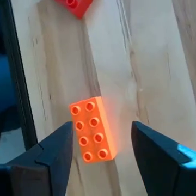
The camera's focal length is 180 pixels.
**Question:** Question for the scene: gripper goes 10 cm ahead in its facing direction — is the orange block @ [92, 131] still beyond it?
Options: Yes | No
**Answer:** No

